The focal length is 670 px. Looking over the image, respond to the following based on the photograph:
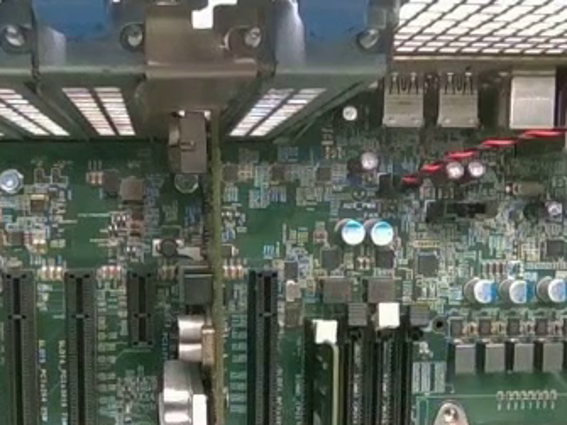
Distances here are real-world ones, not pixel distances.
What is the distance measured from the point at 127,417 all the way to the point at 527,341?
0.142 metres

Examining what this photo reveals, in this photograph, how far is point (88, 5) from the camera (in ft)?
0.339

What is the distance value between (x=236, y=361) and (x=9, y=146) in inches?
4.15

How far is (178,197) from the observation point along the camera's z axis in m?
0.223

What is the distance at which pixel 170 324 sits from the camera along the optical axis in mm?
221

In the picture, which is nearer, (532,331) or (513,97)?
(513,97)

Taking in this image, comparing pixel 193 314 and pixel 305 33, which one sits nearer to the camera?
pixel 305 33

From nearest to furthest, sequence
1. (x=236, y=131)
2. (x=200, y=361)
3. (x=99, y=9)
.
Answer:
(x=99, y=9)
(x=200, y=361)
(x=236, y=131)

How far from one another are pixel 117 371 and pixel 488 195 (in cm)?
14.1

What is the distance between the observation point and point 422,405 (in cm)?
23.8

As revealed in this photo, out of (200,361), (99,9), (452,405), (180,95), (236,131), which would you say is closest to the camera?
(99,9)

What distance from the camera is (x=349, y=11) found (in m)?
0.111

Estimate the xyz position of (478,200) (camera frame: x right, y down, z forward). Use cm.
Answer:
(6.6, -0.4, 24.1)

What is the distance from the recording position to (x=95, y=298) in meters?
0.217

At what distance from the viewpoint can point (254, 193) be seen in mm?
228

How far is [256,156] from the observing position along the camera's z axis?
229 millimetres

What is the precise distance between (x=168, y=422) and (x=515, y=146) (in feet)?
0.499

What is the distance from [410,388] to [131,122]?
0.132m

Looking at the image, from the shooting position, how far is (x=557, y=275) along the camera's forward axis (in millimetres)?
247

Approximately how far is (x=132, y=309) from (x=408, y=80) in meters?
0.115

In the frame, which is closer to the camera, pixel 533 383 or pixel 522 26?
pixel 522 26

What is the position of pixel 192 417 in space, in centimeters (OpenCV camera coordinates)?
(-2.2, 4.9, 15.6)

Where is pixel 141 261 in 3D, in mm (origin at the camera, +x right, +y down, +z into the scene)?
(-48, 17, 221)
